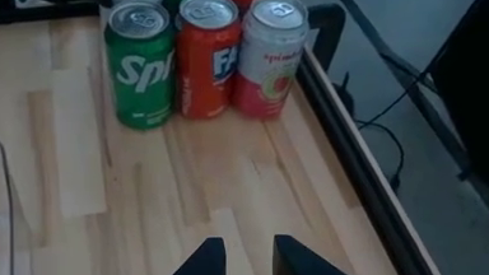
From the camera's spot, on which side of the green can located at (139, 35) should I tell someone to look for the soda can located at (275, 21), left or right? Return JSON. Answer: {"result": "right"}
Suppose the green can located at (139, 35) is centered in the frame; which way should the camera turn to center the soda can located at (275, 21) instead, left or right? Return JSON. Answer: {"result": "right"}
